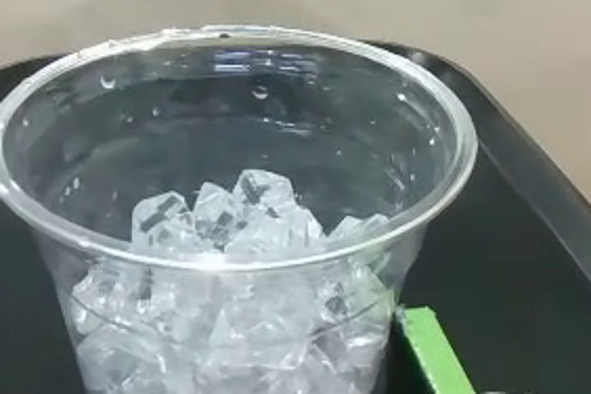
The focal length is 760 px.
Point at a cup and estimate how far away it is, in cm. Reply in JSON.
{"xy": [227, 191], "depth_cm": 18.6}
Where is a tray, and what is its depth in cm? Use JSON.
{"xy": [562, 323], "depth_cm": 23.7}
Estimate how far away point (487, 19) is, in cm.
48.9
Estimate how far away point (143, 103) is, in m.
0.175
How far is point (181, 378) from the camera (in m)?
0.135
